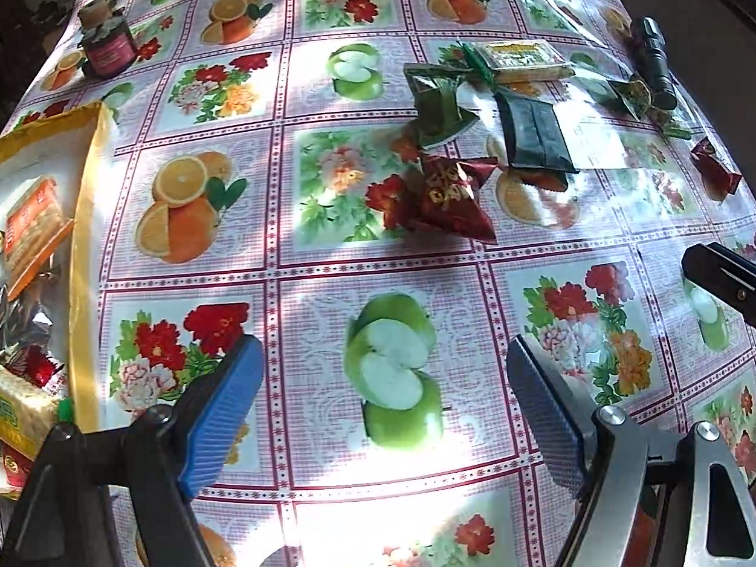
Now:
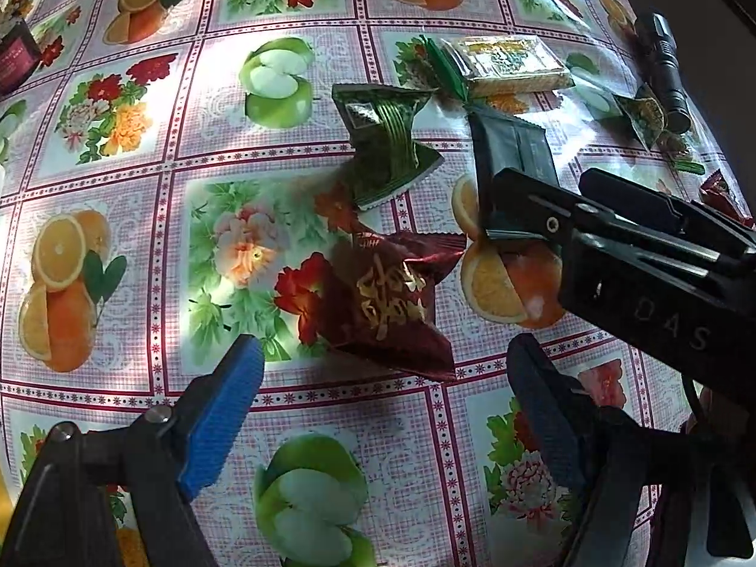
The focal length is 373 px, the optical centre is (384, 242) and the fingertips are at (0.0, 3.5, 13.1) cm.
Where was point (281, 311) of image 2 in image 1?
[371, 209]
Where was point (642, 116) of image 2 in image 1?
[632, 95]
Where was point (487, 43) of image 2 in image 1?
[506, 46]
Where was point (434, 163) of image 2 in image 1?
[472, 121]
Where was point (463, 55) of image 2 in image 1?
[489, 54]
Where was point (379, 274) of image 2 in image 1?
[441, 174]
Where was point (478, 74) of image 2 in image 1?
[500, 66]
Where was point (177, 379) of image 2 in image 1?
[288, 256]
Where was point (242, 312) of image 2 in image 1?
[341, 209]
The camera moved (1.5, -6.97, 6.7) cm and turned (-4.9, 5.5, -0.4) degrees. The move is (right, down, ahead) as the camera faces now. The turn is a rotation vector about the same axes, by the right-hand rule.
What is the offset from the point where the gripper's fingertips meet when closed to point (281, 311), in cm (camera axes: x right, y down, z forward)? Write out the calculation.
Match in image 1: (371, 209)
Lens distortion: small
Corrected for the turn = (371, 209) rotated by (4.9, -5.5, 0.4) degrees = (335, 176)
Disparity in y = 176 - 311 = -135 px
Pixels from centre = 176 - 242 = -66 px
Depth = (focal length × move down - pixels from centre × move ahead) / disparity = (373 × (-6.97) - (-66) × 6.7) / (-135) = (-2599.81 - (-442.2)) / (-135) = -2157.61 / (-135) = 16.0 cm
Right of the camera ≈ -4.6 cm
Down from the camera ≈ 3.1 cm
From the fingertips = (right, down, depth) - fingertips = (-4.6, 3.1, 16.0) - (0.0, 3.5, 13.1) = (-4.6, -0.4, 2.9) cm
Between the fingers? no
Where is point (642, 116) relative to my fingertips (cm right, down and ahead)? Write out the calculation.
Match in image 1: (632, 95)
Lens distortion: too large to triangulate
Depth ≈ 23.0 cm
Right of the camera ≈ 20.4 cm
Down from the camera ≈ -10.0 cm
From the fingertips = (right, down, depth) - fingertips = (20.4, -10.0, 23.0) - (0.0, 3.5, 13.1) = (20.4, -13.5, 9.9) cm
Between the fingers? no
